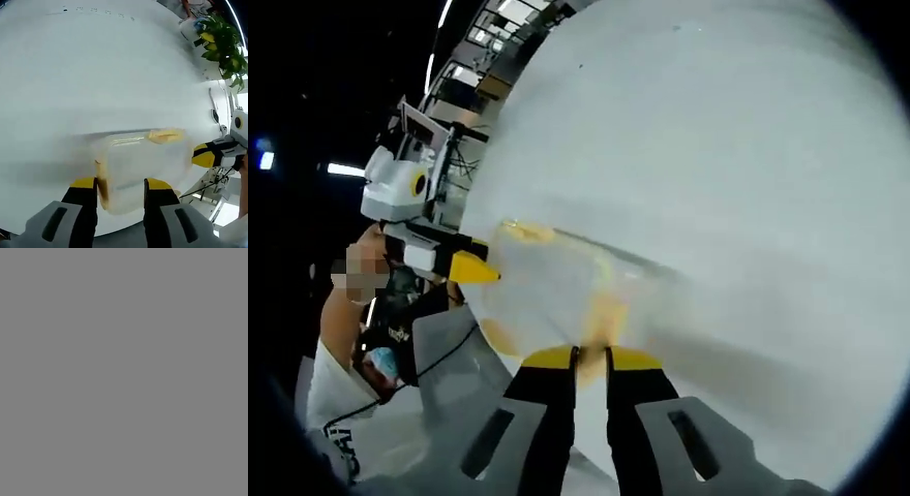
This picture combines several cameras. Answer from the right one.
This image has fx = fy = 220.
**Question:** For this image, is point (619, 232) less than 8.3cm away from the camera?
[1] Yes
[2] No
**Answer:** 2

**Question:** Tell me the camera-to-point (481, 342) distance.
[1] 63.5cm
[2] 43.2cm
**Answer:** 2

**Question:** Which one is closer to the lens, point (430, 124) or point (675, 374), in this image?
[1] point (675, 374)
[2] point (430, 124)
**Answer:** 1

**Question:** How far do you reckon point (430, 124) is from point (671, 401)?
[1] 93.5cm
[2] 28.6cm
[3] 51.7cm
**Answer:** 1

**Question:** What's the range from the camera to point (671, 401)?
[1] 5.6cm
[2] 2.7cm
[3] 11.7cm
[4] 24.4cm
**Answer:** 1

